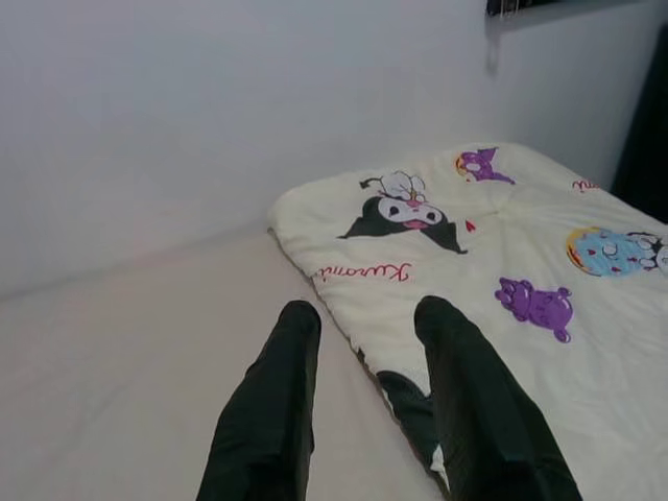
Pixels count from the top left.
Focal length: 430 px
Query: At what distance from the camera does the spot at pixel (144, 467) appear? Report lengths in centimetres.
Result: Roughly 49.6 centimetres.
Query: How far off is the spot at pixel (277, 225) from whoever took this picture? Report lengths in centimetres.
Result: 81.3 centimetres or so.
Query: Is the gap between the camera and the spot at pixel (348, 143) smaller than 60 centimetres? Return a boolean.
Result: False
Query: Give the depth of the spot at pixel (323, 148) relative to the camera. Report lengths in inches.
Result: Its depth is about 33.0 inches.
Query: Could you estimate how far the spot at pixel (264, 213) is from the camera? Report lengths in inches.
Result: Somewhere near 34.1 inches.
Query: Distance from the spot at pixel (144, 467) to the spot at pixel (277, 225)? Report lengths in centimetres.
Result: Roughly 45.0 centimetres in a straight line.
